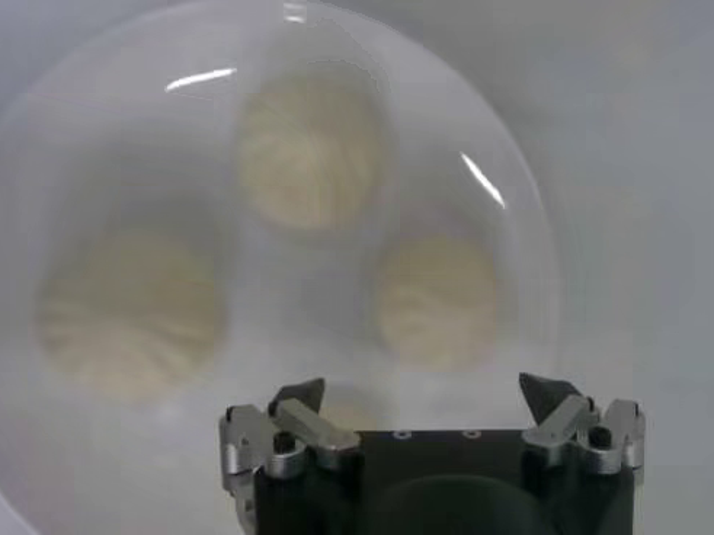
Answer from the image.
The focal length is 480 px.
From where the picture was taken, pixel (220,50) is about 252 millimetres away.
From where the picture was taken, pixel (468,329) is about 293 millimetres away.
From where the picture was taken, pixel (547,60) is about 317 millimetres away.
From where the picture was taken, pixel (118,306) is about 251 millimetres away.
